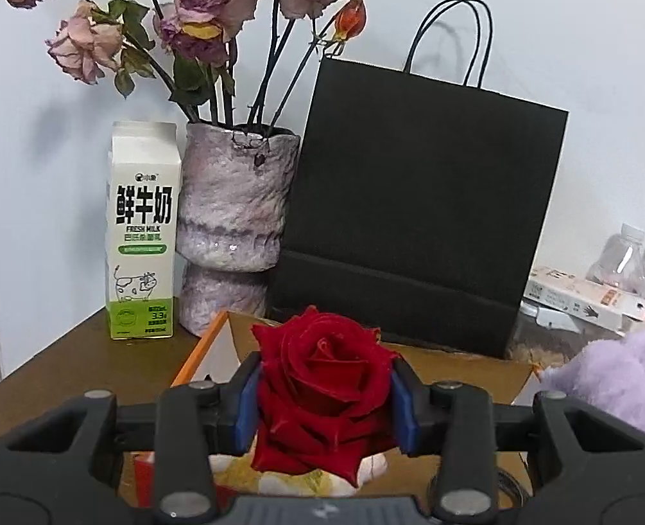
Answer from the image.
Prompt: The black paper bag located at (420, 217) to the milk carton located at (142, 233), how far? A rough figure will do.
Response: Approx. 0.28 meters.

Prompt: Estimate how far from the lens the black paper bag located at (420, 217) is. A rough figure will do.
Response: Approx. 0.45 meters.

Prompt: what depth is the spot at pixel (606, 0) at
A rough figure will do.
Response: Approx. 0.44 meters.

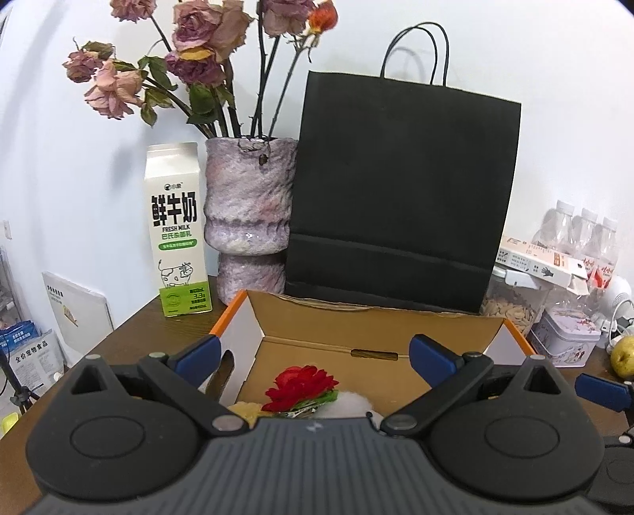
Prompt: The milk carton located at (176, 230) to the black bag located at (400, 190), how far? A rough figure will do.
Response: Approx. 0.27 meters.

Prompt: Estimate how far from the lens the milk carton located at (176, 230) is. A rough figure will do.
Response: Approx. 0.34 meters.

Prompt: what depth is the spot at pixel (348, 344) at
A rough figure will do.
Response: Approx. 0.34 meters.

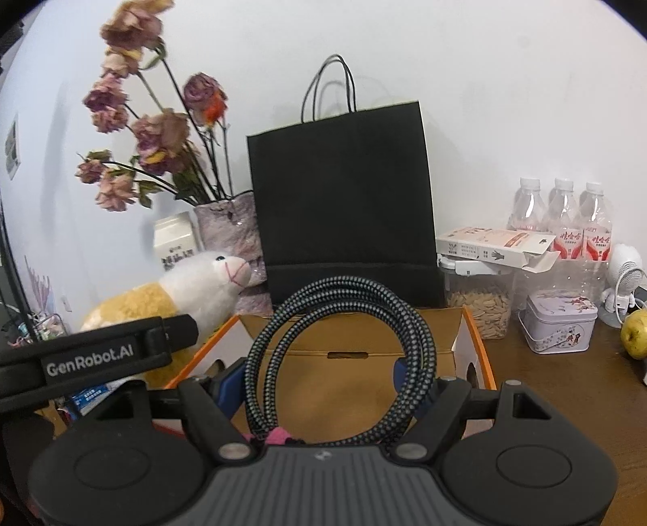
Prompt: The black paper bag located at (343, 202) to the small tin located at (560, 323), how far? A rough figure will do.
Response: Approx. 0.33 meters.

Prompt: Estimate how far from the lens the small tin located at (560, 323) is. A rough figure will do.
Response: Approx. 0.30 meters.

Prompt: what depth is the open cardboard box located at (352, 344) at
A rough figure will do.
Response: Approx. 0.40 meters.

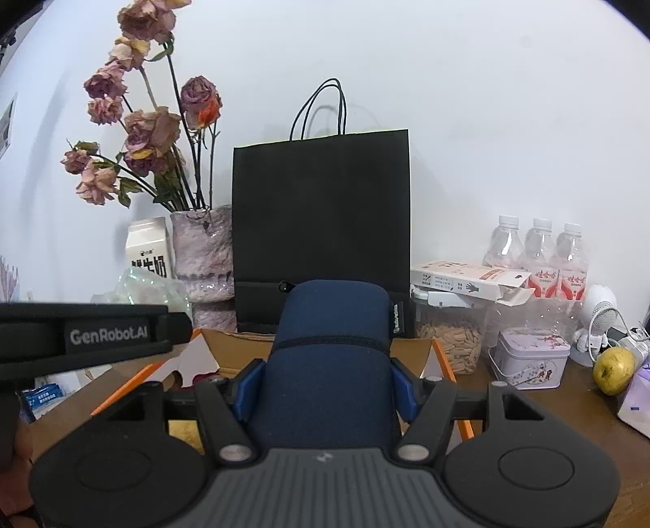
Prompt: The navy blue padded pouch located at (329, 365) to the spot at pixel (135, 309), how far? A rough figure will do.
Response: Approx. 0.08 meters.

Prompt: Estimate how far from the lens the navy blue padded pouch located at (329, 365) is. A rough figure will do.
Response: Approx. 0.12 meters.

Prompt: what depth is the tin located at (528, 357) at
A rough figure will do.
Response: Approx. 0.32 meters.

